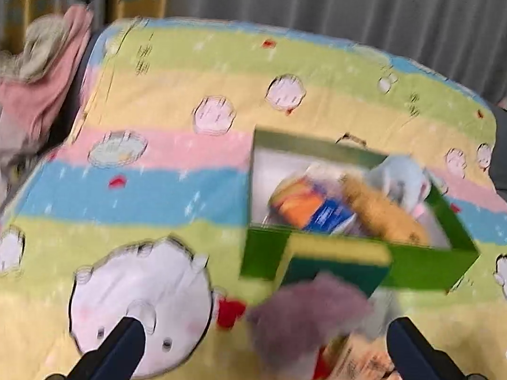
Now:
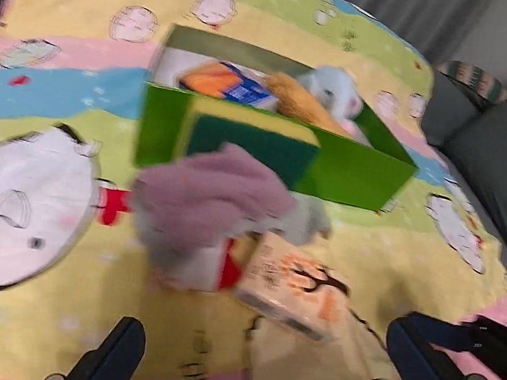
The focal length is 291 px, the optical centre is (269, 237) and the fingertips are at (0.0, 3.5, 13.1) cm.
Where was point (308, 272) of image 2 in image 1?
[380, 364]
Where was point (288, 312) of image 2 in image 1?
out of view
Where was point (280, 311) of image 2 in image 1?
out of view
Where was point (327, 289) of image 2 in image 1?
[395, 375]
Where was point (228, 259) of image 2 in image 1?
[320, 358]
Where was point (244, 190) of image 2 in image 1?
[332, 312]
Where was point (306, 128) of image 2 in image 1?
[381, 247]
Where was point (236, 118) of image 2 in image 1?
[324, 255]
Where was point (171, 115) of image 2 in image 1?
[271, 248]
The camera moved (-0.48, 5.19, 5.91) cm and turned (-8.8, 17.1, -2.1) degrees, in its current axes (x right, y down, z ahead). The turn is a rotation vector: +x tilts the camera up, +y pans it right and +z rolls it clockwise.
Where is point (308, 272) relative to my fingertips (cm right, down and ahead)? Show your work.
Same point in image 1: (380, 364)
Lens distortion: too large to triangulate
Depth by eye ≈ 19.3 cm
Right of the camera = (x − centre x) × depth ÷ focal length = (308 − 269) × 19.3 ÷ 291 = 2.6 cm
Down from the camera = (y − centre y) × depth ÷ focal length = (272 − 237) × 19.3 ÷ 291 = 2.3 cm
From the fingertips = (right, down, depth) − fingertips = (2.6, 2.3, 19.3) − (0.0, 3.5, 13.1) = (2.6, -1.2, 6.2) cm
Would the fingertips close on that exact spot? no
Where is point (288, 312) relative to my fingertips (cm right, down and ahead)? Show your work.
Same point in image 1: out of view, so can't triangulate
Depth by eye ≈ 17.2 cm
Right of the camera = (x − centre x) × depth ÷ focal length = (288 − 269) × 17.2 ÷ 291 = 1.1 cm
Down from the camera = (y − centre y) × depth ÷ focal length = (312 − 237) × 17.2 ÷ 291 = 4.4 cm
From the fingertips = (right, down, depth) − fingertips = (1.1, 4.4, 17.2) − (0.0, 3.5, 13.1) = (1.1, 0.9, 4.1) cm
Would the fingertips close on that exact spot? no
